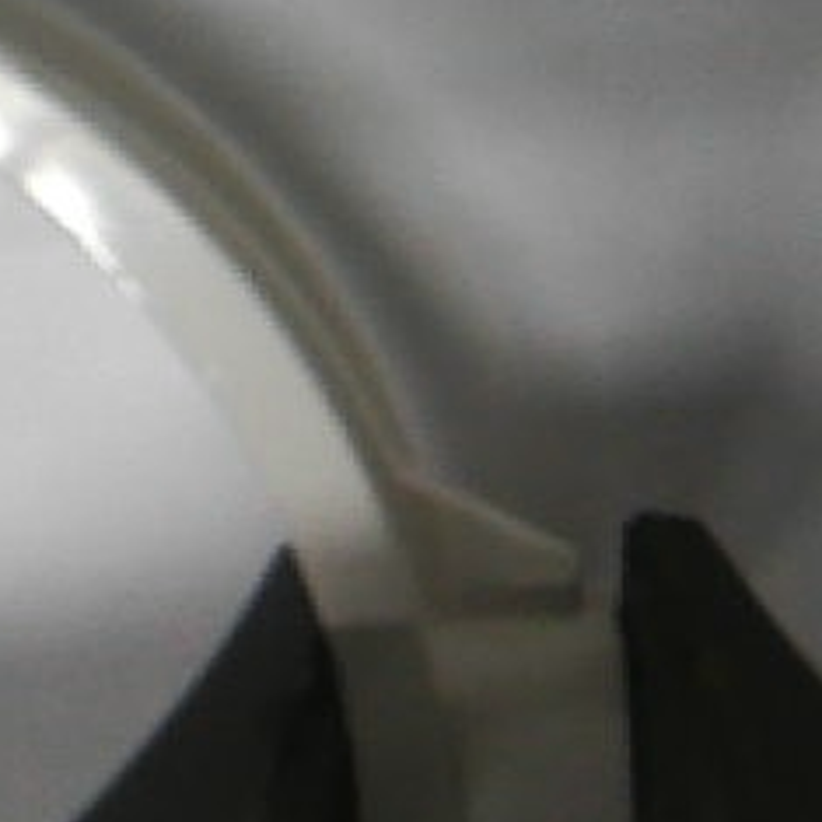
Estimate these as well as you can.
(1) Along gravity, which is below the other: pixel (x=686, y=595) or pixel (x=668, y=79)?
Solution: pixel (x=668, y=79)
